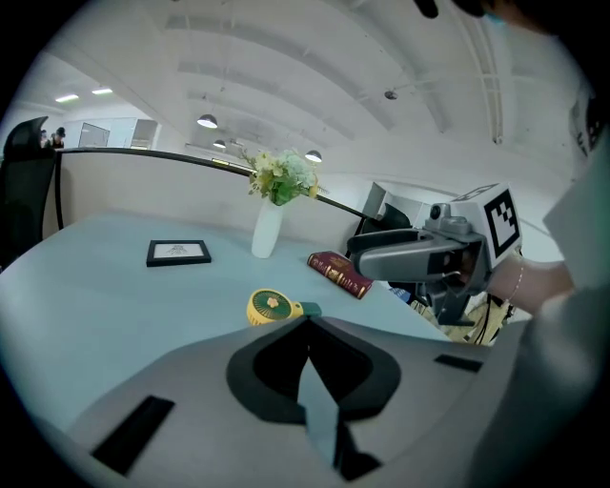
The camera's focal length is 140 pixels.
Could you tell me how far apart point x=325, y=119 and point x=229, y=226 really are (inches)? Reply in plain English.
Answer: ~180.4 inches
Quick sanity check: point x=301, y=125 more than 300 inches out from the camera? Answer yes or no.
Answer: No
what depth is point x=361, y=140 at
(Unit: inches) Reply in plain English.
Answer: Estimated at 144.8 inches.
I'm trying to figure out how much farther back point x=325, y=119 is than point x=229, y=226. Any idea (inches)? Reply in plain English.
Answer: Just about 108.2 inches.
I need to know which of point x=254, y=309 and point x=403, y=254 is farther from the camera. Reply in plain English.
Answer: The more distant is point x=254, y=309.
Camera-to-point x=185, y=290 range (inches)? Reply in plain English.
Answer: About 8.7 inches from the camera.
